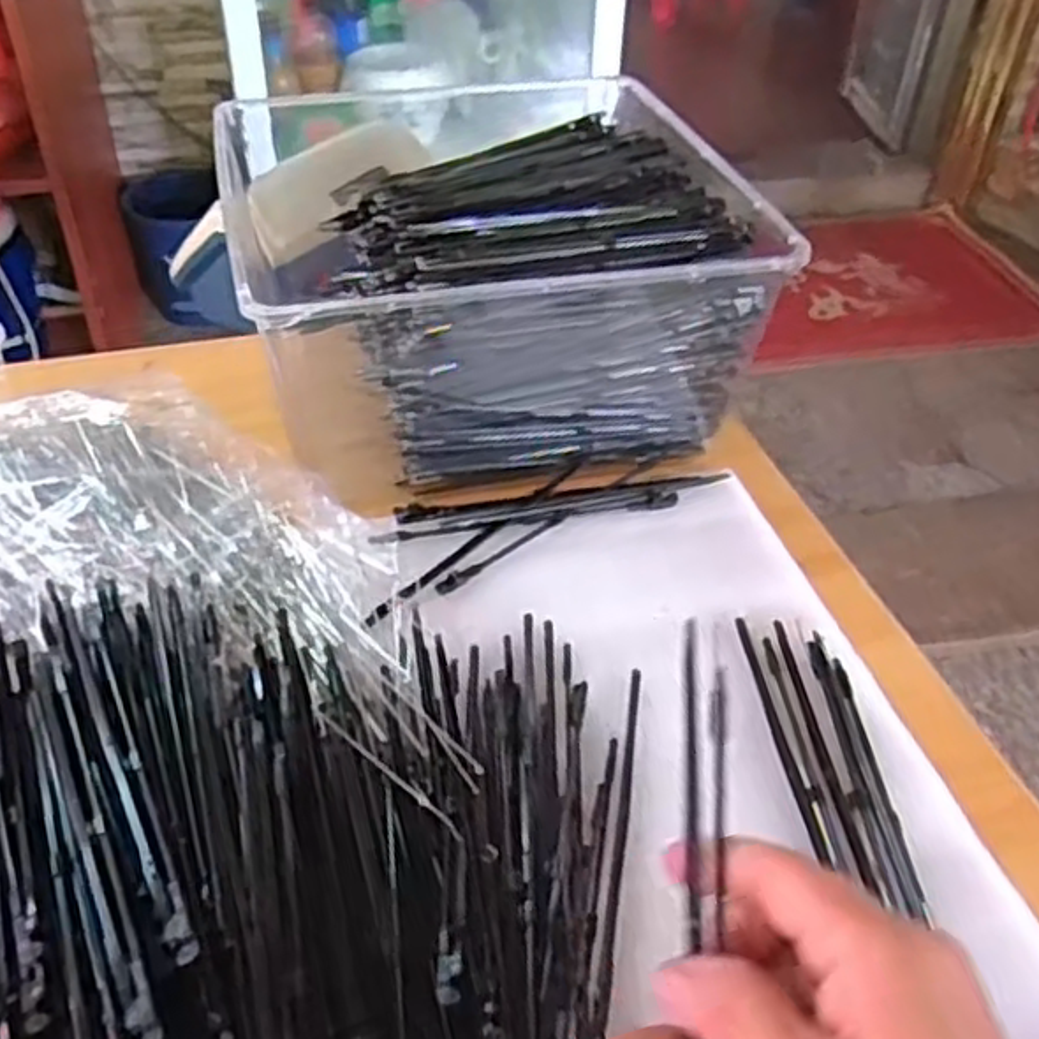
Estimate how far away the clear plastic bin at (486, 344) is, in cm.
65.2
